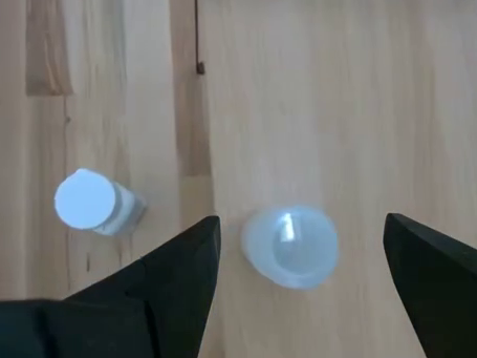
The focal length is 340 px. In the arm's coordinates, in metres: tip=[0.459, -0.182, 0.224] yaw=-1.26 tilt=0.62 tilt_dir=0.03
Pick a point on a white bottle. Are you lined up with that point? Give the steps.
White bottle: pixel (98, 207)
Spot straight below the gripper: (262, 240)
Error right in the image ≈ -0.102 m
Error up in the image ≈ 0.023 m
Image right, in the arm's axes = (cos(yaw), sin(yaw)) = (cos(-1.26), sin(-1.26)) = (0.306, -0.952)
Image up, in the arm's axes = (-sin(yaw), cos(yaw)) = (0.952, 0.306)
Move = error right · image right + error up · image up = -0.102 · (0.306, -0.952) + 0.023 · (0.952, 0.306) = (-0.009, 0.104) m
New position = tip + move = (0.459, -0.182) + (-0.009, 0.104) = (0.450, -0.078) m
Length of the move = √((-0.009)² + 0.104²) = 0.104 m
Lined up (within 0.02 m)? 0.104 ≥ 0.02, so no
